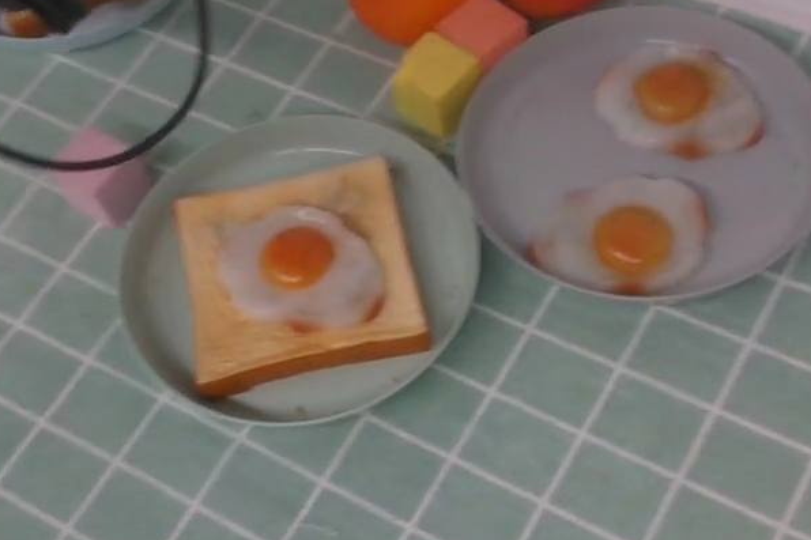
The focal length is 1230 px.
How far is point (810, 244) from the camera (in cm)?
61.8
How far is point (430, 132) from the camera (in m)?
0.68
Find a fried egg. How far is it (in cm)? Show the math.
Position in the image: (621, 240)
Edge pixels: (536, 235), (706, 235)
Size in pixels = 706 - 536 = 170 px
Physical size ~ 8.4 cm
Distance from the camera = focal length * physical size / size in pixels = 1230 * 8.4 / 170 = 60.8 cm
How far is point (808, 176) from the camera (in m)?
0.63
